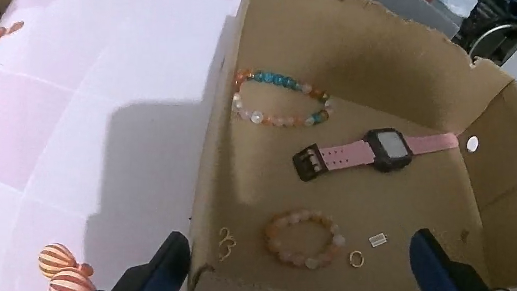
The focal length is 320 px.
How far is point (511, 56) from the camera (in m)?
1.212
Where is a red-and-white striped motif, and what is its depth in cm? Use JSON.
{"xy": [71, 286], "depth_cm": 13.3}
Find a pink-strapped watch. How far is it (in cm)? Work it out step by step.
Position in the image: (387, 150)
Edge pixels: (373, 130), (377, 169)
Apparent span = sqrt((377 - 373)**2 + (169 - 130)**2) = 39 px
Actual span ~ 3.8 cm
Distance from the camera = focal length * actual span / apparent span = 320 * 3.8 / 39 = 31.2 cm
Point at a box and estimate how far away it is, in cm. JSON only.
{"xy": [499, 204], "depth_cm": 29.3}
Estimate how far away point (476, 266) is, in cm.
27.8
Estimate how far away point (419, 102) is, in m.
0.336
